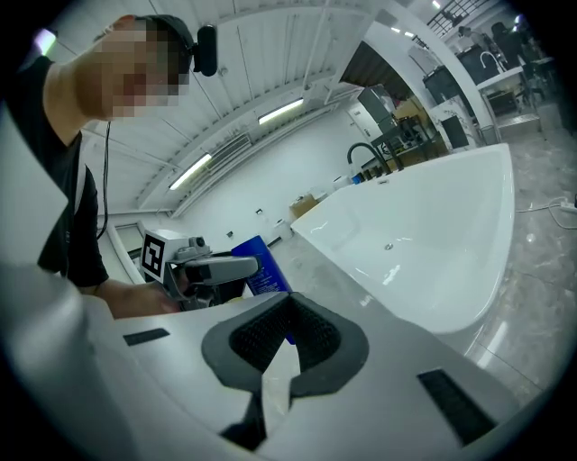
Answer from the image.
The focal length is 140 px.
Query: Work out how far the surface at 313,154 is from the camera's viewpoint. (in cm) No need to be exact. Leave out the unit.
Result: 388
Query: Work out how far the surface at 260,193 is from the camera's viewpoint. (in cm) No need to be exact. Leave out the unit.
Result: 390
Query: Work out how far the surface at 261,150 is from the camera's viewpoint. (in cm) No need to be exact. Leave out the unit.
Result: 372
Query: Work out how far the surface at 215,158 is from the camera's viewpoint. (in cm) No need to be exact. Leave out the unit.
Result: 293
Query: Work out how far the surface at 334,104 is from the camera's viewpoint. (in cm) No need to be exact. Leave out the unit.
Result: 336
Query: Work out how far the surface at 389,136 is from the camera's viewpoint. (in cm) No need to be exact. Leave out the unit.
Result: 190
